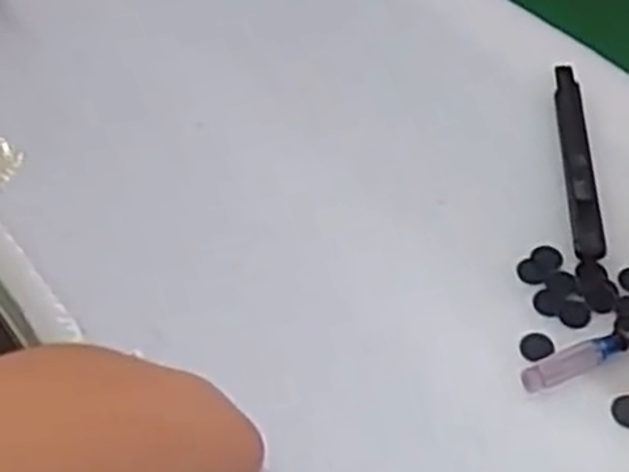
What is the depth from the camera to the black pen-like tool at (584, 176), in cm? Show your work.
Edge pixels: (564, 65), (592, 263)
Real size across the view ≈ 10.3 cm
Apparent size = √((592 − 564)² + (263 − 65)²) = 200 px
Focal length ≈ 960 px
Depth = focal length × real size / apparent size = 960 × 10.3 / 200 = 49.4 cm
